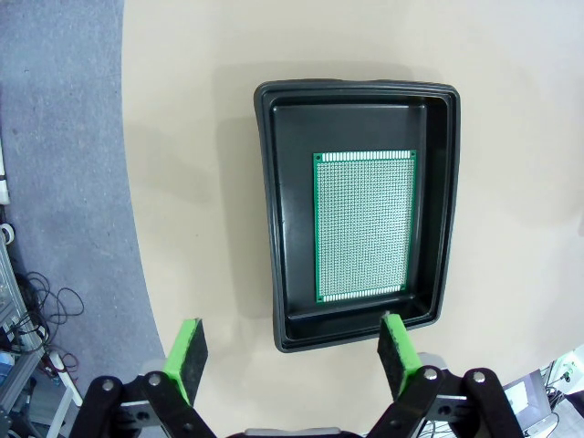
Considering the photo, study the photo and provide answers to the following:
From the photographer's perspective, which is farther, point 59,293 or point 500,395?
point 59,293

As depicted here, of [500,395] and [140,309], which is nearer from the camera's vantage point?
[500,395]

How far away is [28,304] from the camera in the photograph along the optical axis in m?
1.063

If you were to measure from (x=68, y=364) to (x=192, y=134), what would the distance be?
1.622m

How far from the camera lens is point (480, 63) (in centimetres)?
21.5

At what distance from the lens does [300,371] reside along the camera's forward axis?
0.288 m

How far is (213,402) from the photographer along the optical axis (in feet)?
0.946

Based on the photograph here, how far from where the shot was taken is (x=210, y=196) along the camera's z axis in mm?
222

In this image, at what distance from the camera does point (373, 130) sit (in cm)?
22.0

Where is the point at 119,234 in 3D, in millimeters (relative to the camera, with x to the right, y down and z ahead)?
(-619, 38, 1067)

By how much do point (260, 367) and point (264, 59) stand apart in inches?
9.93

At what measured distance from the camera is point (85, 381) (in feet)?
4.201

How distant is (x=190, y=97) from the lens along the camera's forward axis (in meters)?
0.197

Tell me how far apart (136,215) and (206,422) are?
23.4 cm

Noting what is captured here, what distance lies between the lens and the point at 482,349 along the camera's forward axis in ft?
1.074

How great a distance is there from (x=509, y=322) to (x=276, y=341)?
29.0cm

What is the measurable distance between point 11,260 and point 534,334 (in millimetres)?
1656

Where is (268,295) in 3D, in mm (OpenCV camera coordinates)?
(-18, 57, 255)

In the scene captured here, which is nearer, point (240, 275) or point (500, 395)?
point (500, 395)

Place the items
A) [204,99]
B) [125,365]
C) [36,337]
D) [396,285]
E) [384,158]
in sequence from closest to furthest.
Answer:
[204,99] < [384,158] < [396,285] < [36,337] < [125,365]

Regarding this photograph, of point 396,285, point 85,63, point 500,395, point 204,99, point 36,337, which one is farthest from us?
point 36,337

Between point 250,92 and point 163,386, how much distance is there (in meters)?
0.178

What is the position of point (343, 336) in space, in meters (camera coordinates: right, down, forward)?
(0.040, 0.088, 0.245)
